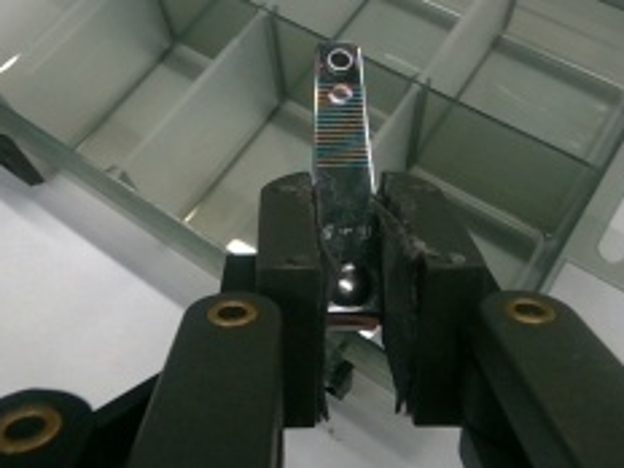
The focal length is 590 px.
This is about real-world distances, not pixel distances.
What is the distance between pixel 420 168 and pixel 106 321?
0.343 ft

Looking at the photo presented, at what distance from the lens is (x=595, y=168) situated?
136 mm

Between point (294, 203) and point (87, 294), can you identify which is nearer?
point (294, 203)

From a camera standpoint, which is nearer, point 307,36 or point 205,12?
point 307,36

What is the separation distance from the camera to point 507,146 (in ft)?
0.484

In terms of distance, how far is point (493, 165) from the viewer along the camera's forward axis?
15.7cm

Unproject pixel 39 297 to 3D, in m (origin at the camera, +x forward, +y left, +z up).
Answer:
(0.173, 0.082, -0.019)

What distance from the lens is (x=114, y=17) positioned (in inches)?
6.99

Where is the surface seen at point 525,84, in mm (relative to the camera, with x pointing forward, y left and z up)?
(194, -70, 49)

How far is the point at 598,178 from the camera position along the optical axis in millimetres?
132

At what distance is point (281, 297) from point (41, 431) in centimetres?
3.3

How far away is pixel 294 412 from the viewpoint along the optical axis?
0.084 m

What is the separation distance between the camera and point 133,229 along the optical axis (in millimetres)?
180

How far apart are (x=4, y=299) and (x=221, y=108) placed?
87 millimetres

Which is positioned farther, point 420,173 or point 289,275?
point 420,173

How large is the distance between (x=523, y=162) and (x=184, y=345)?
111 millimetres

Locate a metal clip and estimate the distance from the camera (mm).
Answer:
(342, 138), 102 mm

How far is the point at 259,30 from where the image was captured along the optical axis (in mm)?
160
